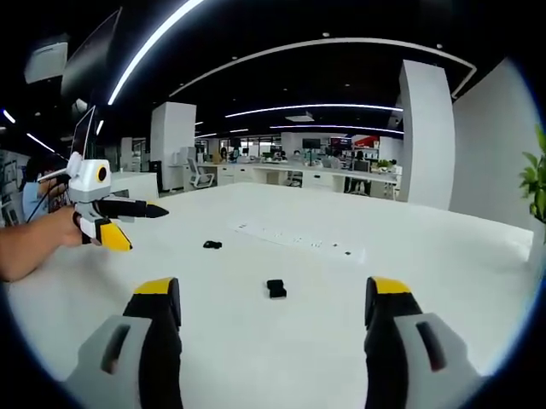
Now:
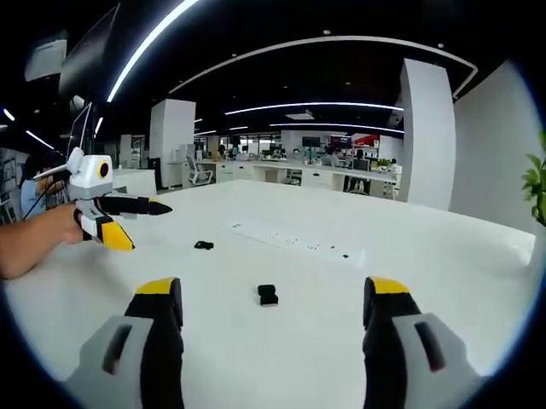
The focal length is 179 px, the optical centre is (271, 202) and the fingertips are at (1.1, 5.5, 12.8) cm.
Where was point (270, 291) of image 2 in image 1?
[279, 285]
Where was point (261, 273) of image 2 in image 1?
[267, 269]
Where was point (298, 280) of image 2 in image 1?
[303, 276]
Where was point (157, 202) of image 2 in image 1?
[154, 205]
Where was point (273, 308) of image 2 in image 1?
[280, 301]
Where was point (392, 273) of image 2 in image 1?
[391, 269]
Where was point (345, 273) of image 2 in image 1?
[348, 270]
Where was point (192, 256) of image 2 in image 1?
[200, 255]
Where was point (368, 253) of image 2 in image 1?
[368, 251]
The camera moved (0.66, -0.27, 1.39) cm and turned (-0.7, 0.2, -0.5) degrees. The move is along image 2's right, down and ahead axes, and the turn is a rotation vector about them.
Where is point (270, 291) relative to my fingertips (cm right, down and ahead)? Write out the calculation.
Same point in image 1: (279, 285)
Lens distortion: small
Without the rotation = (279, 285) rotated by (0.7, -0.2, 0.5) degrees = (278, 282)
Parallax in y = 282 − 291 = -9 px, too small to triangulate
Estimated depth ≈ 18.3 cm
Right of the camera ≈ 0.0 cm
Down from the camera ≈ 10.0 cm
Offset = (right, down, depth) − fingertips = (0.0, 10.0, 18.3) − (1.1, 5.5, 12.8) = (-1.1, 4.5, 5.5) cm
Would closing now pinch that exact spot? no
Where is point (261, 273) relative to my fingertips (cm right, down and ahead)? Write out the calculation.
Same point in image 1: (267, 269)
Lens distortion: small
Without the rotation = (267, 269) rotated by (0.7, -0.2, 0.5) degrees = (266, 266)
Parallax in y = 266 − 273 = -7 px, too small to triangulate
Estimated depth ≈ 22.6 cm
Right of the camera ≈ -1.3 cm
Down from the camera ≈ 9.5 cm
Offset = (right, down, depth) − fingertips = (-1.3, 9.5, 22.6) − (1.1, 5.5, 12.8) = (-2.4, 4.0, 9.8) cm
Would closing now pinch that exact spot? no
